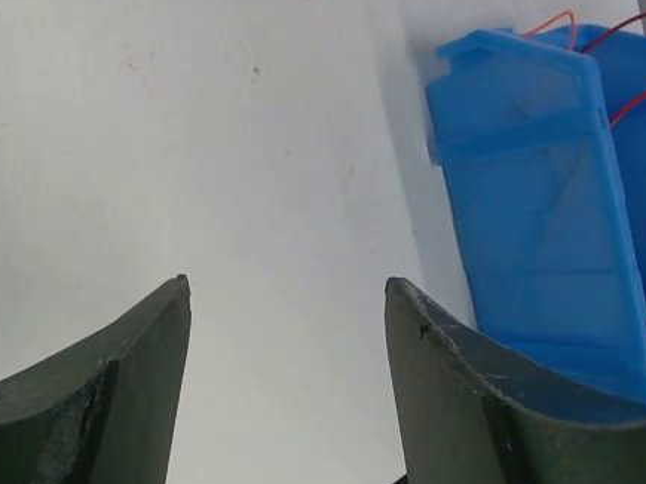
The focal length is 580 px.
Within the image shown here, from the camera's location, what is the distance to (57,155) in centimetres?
23.5

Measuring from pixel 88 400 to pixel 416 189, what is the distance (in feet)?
1.055

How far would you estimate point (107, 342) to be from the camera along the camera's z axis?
99 millimetres

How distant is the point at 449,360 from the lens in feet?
0.308

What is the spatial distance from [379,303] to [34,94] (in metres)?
0.217

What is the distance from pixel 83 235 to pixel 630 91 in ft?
1.255

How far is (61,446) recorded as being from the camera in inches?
2.64

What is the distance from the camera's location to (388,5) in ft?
1.225

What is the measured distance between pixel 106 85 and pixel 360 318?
18.6 cm

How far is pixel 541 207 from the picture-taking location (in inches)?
13.65

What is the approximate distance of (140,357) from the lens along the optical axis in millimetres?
100

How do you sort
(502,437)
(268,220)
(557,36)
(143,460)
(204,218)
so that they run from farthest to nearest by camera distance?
(557,36) > (268,220) > (204,218) > (143,460) > (502,437)

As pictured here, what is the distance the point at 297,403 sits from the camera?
30.7 centimetres

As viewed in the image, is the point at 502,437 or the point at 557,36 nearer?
the point at 502,437

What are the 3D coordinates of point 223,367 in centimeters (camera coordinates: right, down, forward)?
(-4.8, 6.0, 28.0)

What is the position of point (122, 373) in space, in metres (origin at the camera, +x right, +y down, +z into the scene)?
(-0.031, 0.021, 0.090)

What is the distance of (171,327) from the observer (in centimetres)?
12.6

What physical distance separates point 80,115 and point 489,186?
246mm

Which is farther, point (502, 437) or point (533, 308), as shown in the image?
point (533, 308)

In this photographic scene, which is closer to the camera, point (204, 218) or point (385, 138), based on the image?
point (204, 218)

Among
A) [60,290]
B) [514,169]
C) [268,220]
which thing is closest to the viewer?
[60,290]

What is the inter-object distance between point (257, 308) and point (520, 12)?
348mm

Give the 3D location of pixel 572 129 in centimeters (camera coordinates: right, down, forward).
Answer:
(13.3, -6.0, 31.4)
